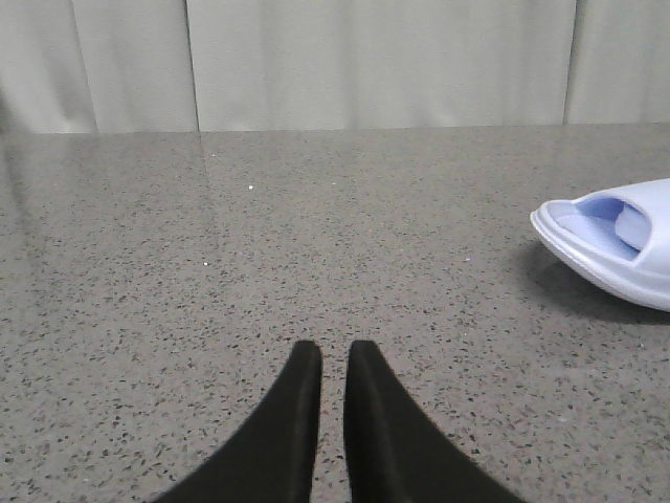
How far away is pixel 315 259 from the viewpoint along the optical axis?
32.7cm

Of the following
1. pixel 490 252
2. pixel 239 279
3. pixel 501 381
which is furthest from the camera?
pixel 490 252

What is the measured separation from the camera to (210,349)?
0.816 feet

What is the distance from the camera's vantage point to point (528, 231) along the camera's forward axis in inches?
14.08

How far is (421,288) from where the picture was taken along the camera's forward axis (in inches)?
11.59

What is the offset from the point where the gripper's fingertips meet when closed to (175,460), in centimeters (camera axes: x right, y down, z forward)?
(-5.9, 5.1, 7.5)

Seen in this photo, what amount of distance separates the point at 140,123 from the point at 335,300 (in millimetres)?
432

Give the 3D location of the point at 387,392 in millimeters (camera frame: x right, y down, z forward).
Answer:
(9, 28, 90)

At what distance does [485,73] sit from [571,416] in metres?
0.474

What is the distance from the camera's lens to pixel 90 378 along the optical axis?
0.232 meters

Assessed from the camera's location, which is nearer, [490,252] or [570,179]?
[490,252]

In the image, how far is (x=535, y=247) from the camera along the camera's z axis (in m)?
0.335

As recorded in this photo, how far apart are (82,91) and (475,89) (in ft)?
1.491

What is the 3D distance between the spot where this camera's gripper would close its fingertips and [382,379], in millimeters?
25

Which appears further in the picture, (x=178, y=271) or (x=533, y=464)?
(x=178, y=271)

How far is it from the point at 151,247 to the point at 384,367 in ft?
0.923

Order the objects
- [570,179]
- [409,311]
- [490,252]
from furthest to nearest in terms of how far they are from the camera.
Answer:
1. [570,179]
2. [490,252]
3. [409,311]

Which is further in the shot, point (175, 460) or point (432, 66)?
point (432, 66)

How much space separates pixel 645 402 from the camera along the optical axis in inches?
8.40

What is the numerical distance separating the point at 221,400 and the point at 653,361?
19.3 cm

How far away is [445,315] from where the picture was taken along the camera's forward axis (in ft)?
0.886

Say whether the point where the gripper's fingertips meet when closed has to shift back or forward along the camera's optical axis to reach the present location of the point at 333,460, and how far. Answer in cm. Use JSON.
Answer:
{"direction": "forward", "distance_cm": 7.4}

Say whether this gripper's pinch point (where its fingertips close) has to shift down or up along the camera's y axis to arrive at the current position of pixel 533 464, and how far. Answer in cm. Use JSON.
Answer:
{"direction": "down", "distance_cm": 5.1}

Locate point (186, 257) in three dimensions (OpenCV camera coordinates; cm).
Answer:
(-9.6, 1.7, 33.4)

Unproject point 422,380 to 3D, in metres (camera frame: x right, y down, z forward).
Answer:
(0.038, 0.066, 0.226)

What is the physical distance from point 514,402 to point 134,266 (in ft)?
0.765

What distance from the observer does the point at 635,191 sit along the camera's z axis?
11.21 inches
